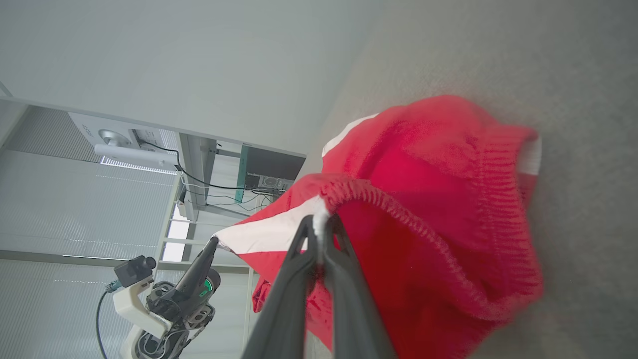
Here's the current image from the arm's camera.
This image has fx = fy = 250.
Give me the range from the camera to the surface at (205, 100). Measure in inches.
~30.5 inches
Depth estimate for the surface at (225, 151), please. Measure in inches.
~64.3 inches
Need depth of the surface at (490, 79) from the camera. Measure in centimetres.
~14.5 centimetres
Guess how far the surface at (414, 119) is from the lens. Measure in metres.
~0.181 metres
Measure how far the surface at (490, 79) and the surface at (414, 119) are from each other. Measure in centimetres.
~5.1 centimetres
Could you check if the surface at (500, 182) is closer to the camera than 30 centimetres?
yes
